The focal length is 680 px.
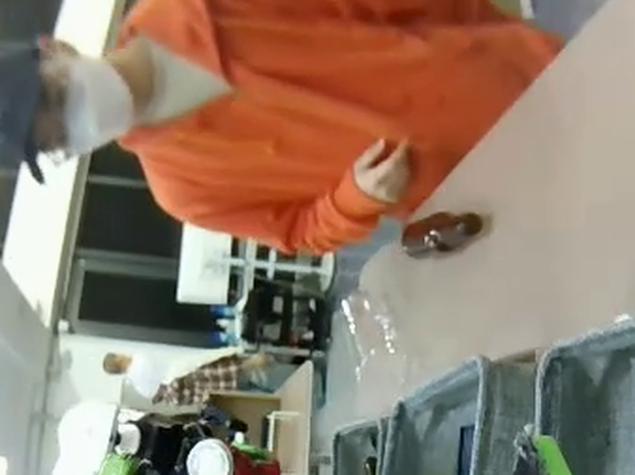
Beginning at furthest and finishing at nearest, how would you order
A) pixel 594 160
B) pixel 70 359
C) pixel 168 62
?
pixel 70 359
pixel 168 62
pixel 594 160

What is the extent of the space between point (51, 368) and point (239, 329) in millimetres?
1753

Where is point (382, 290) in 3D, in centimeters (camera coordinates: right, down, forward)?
(11.5, 9.2, 120.7)

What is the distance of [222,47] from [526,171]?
0.432m

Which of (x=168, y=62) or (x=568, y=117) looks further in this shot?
(x=168, y=62)

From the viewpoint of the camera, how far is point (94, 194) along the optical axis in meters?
5.677

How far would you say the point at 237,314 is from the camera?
15.330 feet

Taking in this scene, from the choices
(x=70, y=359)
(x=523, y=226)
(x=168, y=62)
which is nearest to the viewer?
(x=523, y=226)

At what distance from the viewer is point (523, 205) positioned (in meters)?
0.722

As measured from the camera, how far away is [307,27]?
90.2 centimetres

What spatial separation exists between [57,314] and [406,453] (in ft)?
16.545

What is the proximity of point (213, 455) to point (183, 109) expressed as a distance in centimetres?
46.5

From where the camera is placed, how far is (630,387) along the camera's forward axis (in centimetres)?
47.4

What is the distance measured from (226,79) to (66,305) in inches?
196.45

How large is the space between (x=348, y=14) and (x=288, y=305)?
12.671 feet

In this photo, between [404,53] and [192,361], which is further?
[192,361]

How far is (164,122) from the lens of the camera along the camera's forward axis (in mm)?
929

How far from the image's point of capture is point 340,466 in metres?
1.072

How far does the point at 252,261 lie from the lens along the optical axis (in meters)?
4.709

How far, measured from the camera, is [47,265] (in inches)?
201.99

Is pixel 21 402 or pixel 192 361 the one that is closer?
pixel 21 402

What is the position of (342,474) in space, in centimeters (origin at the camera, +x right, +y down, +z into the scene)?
(4.2, 38.1, 106.3)

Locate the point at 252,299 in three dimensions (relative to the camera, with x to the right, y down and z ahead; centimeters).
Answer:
(-44.3, 42.1, 466.6)
